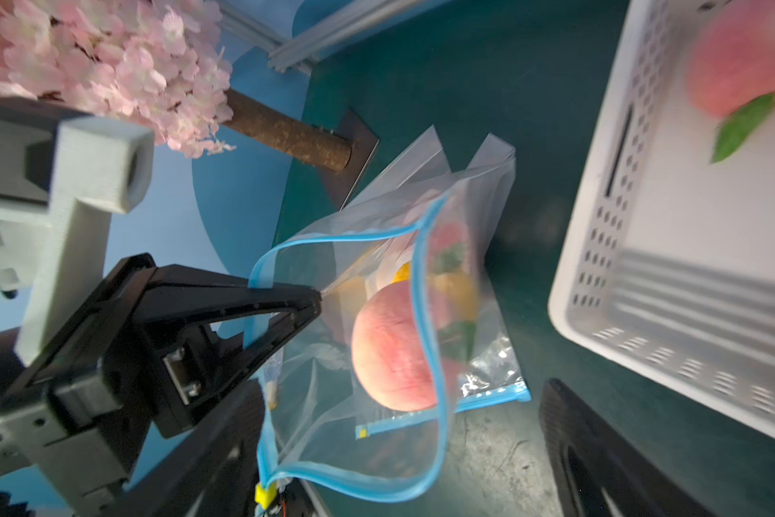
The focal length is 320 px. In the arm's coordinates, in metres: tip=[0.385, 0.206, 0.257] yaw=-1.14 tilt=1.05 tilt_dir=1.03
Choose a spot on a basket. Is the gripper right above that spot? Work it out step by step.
Basket: pixel (704, 278)
Where the gripper would land: (608, 364)
Error right in the image ≈ 0.070 m
Error up in the image ≈ 0.056 m
Image right, in the arm's axes = (cos(yaw), sin(yaw)) = (cos(-1.14), sin(-1.14)) = (0.418, -0.909)
Image up, in the arm's axes = (-sin(yaw), cos(yaw)) = (0.909, 0.418)
Move = error right × image right + error up × image up = 0.070 × (0.418, -0.909) + 0.056 × (0.909, 0.418) = (0.080, -0.040) m
New position = tip + move = (0.385, 0.206) + (0.080, -0.040) = (0.465, 0.166) m
Length of the move = √(0.080² + (-0.040)²) = 0.089 m
Lined up (within 0.02 m)? 0.089 ≥ 0.02, so no
